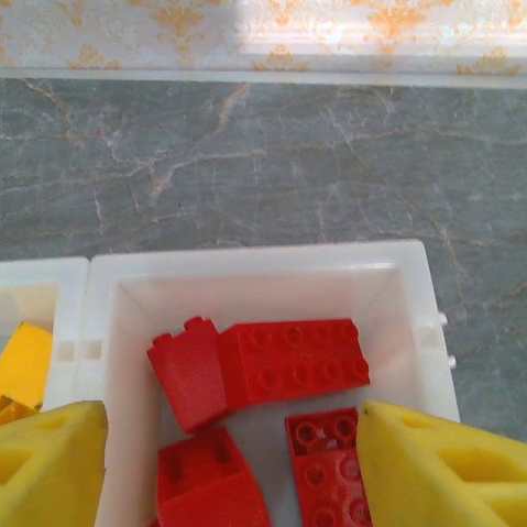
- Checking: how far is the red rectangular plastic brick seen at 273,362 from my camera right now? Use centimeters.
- 17 centimeters
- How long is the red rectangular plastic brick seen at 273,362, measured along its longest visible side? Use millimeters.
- 62 millimeters
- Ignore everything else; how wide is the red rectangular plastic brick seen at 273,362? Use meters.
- 0.03 meters
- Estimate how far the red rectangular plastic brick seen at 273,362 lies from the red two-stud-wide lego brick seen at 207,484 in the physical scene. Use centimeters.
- 5 centimeters
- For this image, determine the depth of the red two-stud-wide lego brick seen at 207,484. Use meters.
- 0.14 meters
